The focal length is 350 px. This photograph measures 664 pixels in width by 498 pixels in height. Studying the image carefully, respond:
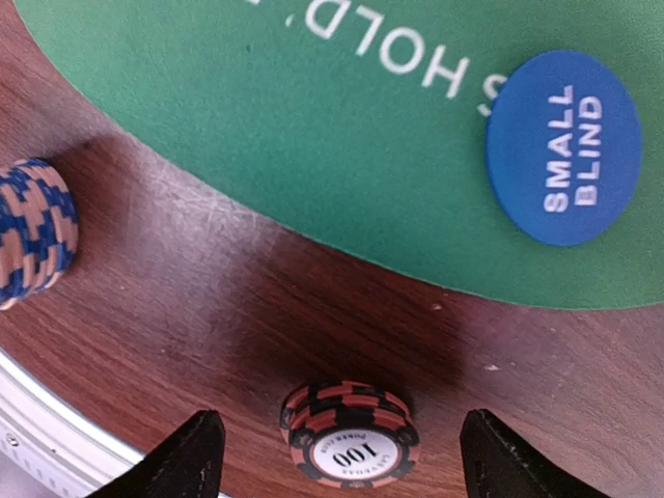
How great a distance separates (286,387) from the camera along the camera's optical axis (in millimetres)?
102

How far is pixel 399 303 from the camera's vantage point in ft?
0.299

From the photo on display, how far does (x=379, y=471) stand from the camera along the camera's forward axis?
9.6 cm

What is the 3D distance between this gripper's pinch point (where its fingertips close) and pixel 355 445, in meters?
0.005

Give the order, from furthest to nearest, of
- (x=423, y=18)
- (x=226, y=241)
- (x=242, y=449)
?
(x=242, y=449) → (x=226, y=241) → (x=423, y=18)

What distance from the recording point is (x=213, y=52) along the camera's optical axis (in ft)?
0.229

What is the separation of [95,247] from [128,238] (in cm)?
1.4

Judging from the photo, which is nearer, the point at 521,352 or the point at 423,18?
the point at 423,18

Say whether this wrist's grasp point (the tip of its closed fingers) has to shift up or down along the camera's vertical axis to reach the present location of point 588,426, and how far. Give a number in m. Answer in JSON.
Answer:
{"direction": "down", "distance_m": 0.022}

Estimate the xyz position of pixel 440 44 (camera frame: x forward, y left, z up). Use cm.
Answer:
(6.8, -2.3, 4.5)

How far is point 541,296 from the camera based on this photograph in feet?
0.284

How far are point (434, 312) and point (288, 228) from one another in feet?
0.146

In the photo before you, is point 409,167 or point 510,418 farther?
point 510,418

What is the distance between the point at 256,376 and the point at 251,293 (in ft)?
0.094

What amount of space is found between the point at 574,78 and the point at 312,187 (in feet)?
0.228

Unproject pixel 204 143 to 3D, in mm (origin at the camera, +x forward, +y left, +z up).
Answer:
(77, 31, 24)

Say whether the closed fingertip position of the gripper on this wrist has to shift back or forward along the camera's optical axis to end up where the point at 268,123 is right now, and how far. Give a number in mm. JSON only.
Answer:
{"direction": "back", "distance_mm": 17}

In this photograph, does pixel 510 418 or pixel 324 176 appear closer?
pixel 324 176

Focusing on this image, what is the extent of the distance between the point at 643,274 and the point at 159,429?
0.183m

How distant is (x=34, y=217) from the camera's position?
0.069 metres

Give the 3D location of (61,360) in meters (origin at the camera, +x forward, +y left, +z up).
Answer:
(0.106, 0.111, -0.046)

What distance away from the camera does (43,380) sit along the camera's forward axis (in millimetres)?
112

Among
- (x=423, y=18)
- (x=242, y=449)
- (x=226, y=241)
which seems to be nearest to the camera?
(x=423, y=18)

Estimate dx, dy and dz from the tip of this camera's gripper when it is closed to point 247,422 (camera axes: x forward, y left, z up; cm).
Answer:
(1.6, 3.3, -0.6)

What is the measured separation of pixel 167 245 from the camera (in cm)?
8.8

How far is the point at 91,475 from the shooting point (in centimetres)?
13.2

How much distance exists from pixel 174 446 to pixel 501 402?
0.100 metres
